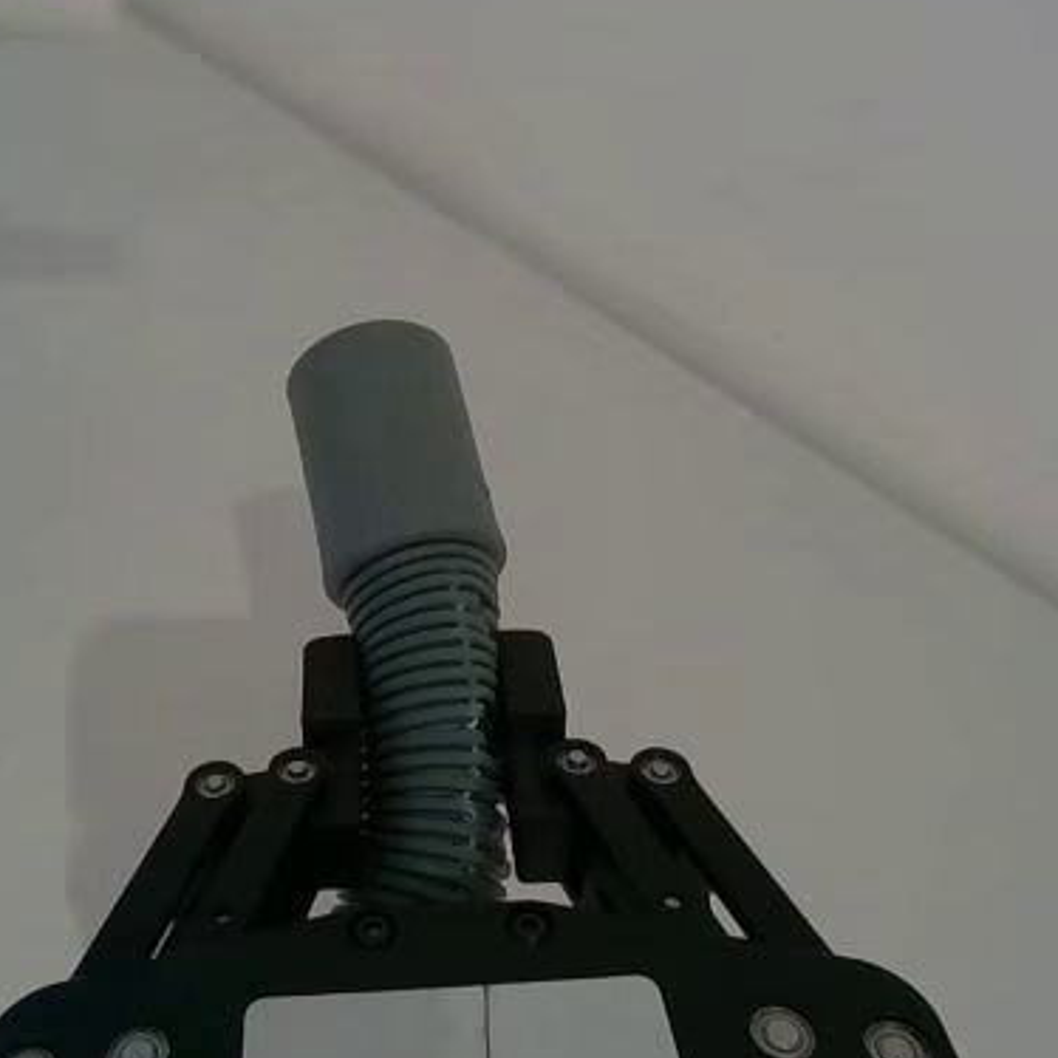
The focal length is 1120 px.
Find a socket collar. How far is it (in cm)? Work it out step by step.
Position in the image: (391, 456)
Edges: (305, 472), (474, 437)
Size in pixels = √((474 - 305)² + (472 - 437)²) = 173 px
Real size ≈ 2.7 cm
Distance from the camera = focal length × real size / size in pixels = 1120 × 2.7 / 173 = 17.5 cm
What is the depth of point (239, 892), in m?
0.131
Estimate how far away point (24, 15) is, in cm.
19.6
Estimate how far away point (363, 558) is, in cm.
16.7
